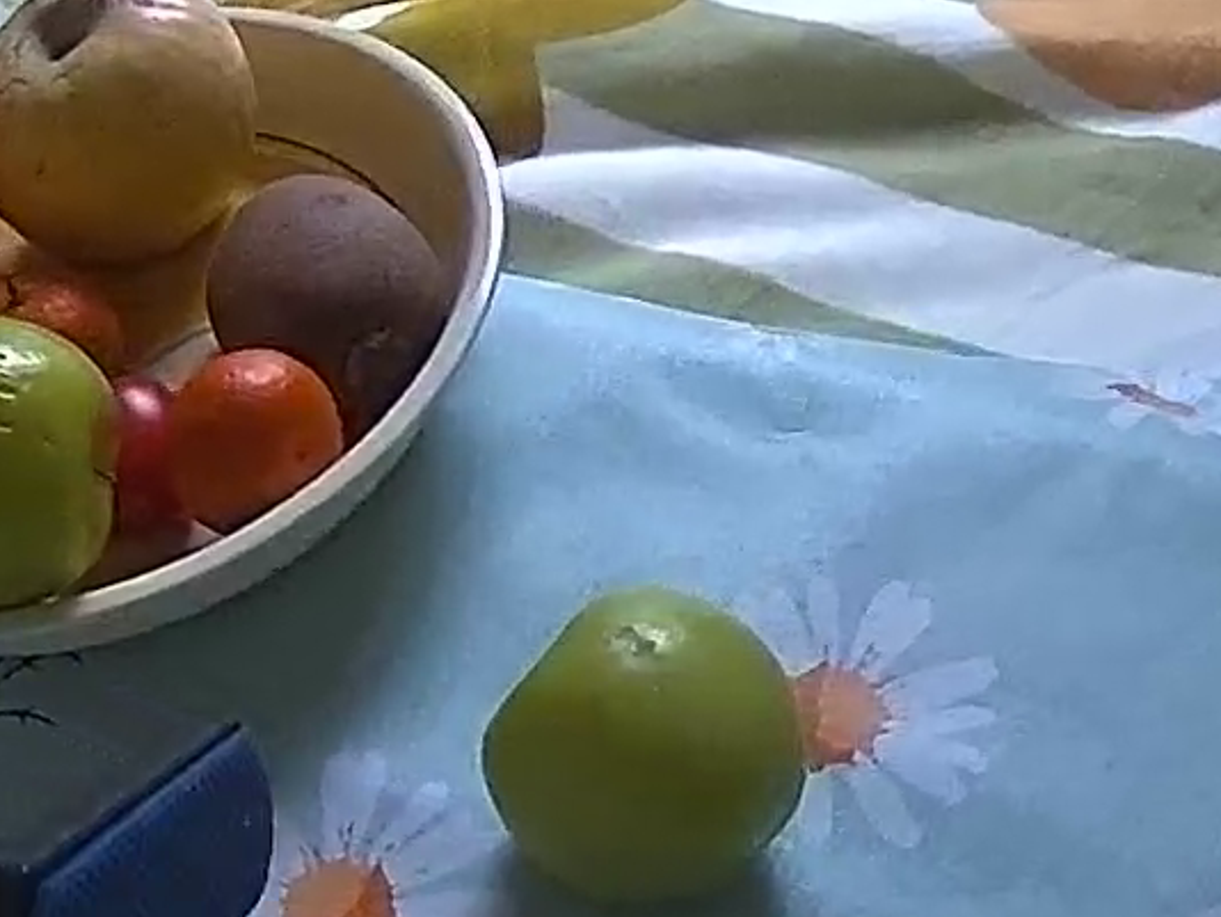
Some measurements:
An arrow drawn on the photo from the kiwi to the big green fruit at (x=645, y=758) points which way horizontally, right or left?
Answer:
Right
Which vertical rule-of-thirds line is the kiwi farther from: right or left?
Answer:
Right
